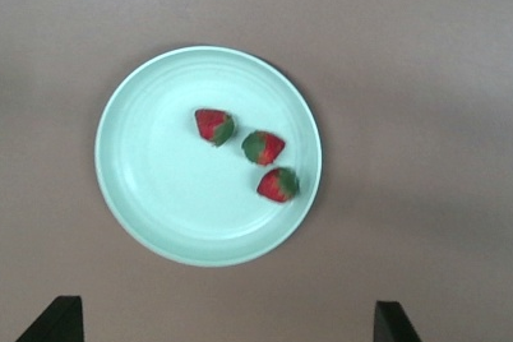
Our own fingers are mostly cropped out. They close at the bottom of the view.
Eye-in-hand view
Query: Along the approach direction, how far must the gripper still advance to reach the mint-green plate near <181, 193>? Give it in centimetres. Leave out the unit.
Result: 29.8
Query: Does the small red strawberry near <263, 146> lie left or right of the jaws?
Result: right
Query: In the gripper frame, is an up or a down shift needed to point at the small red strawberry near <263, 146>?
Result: up
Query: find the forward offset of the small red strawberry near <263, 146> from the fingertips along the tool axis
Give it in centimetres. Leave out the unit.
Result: 26.5
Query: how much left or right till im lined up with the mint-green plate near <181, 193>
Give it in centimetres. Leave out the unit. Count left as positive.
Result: 6.4
